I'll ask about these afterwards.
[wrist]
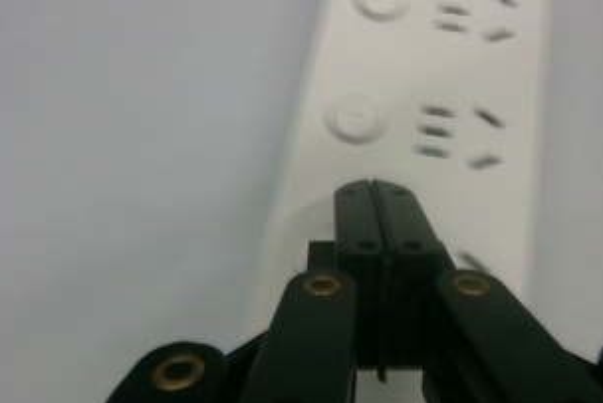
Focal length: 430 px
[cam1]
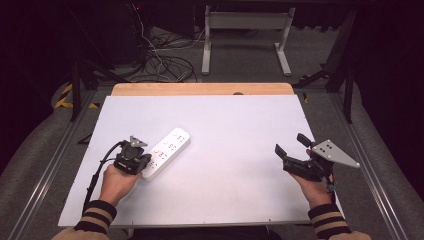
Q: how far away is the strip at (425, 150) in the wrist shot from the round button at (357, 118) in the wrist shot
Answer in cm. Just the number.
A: 2.4
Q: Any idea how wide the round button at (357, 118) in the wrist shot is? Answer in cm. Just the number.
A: 1.7
